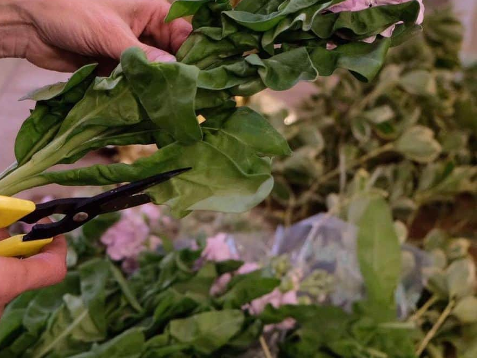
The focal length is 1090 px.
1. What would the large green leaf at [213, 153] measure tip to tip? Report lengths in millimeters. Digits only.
141
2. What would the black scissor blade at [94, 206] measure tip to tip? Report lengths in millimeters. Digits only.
108
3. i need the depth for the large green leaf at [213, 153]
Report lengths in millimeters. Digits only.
618
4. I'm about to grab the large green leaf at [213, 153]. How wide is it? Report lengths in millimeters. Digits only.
49
